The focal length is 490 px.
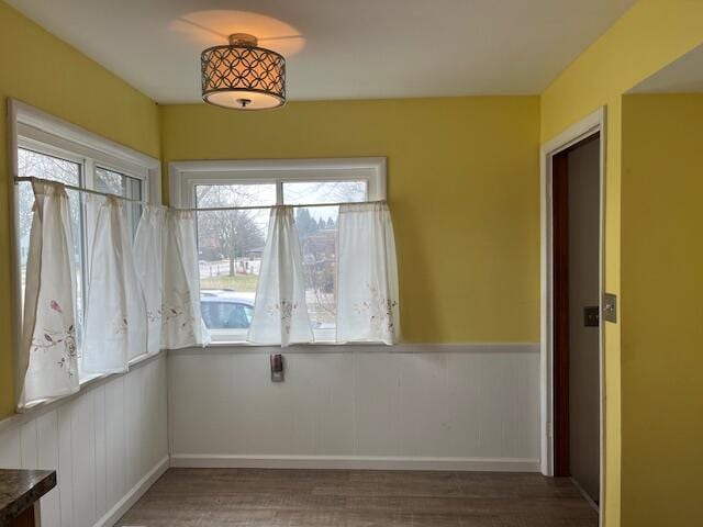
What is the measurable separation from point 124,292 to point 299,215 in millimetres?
1147

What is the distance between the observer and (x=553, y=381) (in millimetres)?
3012

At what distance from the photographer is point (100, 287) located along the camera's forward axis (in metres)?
2.37

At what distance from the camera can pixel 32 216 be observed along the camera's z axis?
201cm

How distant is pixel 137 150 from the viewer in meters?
2.86

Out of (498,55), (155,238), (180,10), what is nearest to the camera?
(180,10)

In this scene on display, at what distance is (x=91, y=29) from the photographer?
6.84 feet

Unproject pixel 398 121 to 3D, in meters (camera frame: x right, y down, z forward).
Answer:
(0.29, -0.89, 3.10)

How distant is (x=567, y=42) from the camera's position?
2.27 meters

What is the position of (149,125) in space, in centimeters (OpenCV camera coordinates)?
(-124, -85, 303)

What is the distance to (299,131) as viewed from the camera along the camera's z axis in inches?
123

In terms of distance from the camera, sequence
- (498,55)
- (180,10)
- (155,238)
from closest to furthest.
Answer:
(180,10) < (498,55) < (155,238)

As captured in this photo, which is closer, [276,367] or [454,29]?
[454,29]

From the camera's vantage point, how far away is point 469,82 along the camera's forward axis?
2814 mm

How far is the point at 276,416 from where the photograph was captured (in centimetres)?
320

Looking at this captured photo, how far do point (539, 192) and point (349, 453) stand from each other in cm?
204

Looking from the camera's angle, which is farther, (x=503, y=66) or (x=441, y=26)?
(x=503, y=66)

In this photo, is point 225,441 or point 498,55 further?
point 225,441

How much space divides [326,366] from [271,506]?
0.86 metres

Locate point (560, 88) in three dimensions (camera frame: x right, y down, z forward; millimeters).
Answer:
(1149, -962, 2707)

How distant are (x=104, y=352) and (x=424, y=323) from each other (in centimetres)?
181

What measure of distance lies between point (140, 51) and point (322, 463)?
258 cm

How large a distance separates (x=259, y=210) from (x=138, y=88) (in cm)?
98
